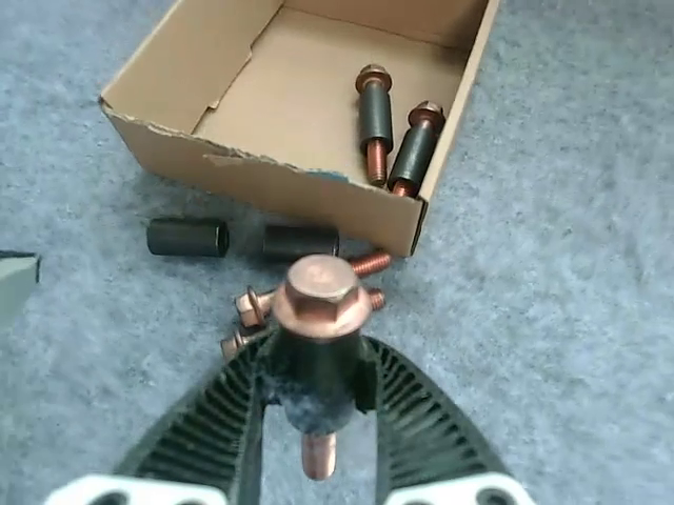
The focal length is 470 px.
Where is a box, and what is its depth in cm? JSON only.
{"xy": [233, 102], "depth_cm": 28.0}
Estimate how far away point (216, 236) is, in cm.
22.3
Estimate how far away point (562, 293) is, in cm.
22.5
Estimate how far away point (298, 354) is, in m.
0.098
